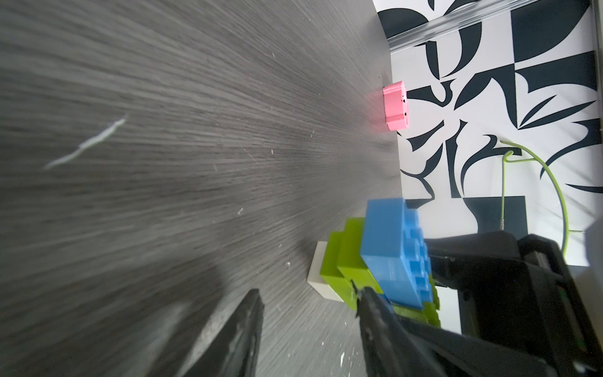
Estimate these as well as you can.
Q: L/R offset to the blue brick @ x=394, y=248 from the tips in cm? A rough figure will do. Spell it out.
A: Right by four centimetres.
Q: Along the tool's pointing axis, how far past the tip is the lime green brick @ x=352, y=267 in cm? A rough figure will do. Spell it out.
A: Two centimetres.
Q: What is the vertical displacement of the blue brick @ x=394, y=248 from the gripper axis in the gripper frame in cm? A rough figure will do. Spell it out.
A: Up by two centimetres.
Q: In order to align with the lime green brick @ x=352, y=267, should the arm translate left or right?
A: Right.
